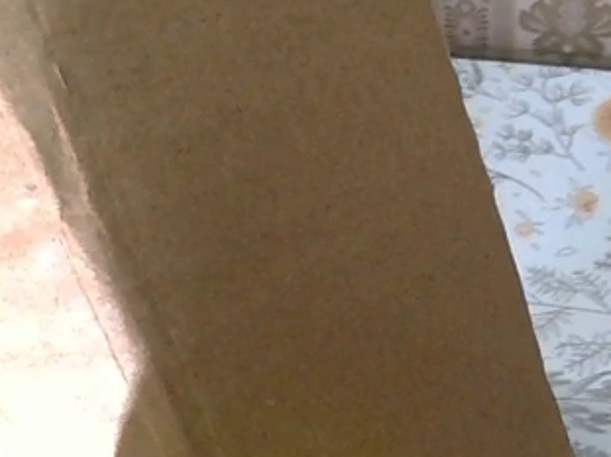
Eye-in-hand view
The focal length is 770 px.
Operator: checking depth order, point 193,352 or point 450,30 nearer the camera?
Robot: point 193,352
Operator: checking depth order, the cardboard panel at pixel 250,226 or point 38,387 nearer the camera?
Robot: cardboard panel at pixel 250,226
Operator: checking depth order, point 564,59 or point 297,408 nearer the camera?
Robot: point 297,408
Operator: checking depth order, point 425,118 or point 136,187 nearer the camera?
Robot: point 136,187
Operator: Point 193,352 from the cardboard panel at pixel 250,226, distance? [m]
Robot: 0.014
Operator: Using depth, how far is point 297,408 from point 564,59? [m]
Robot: 0.526
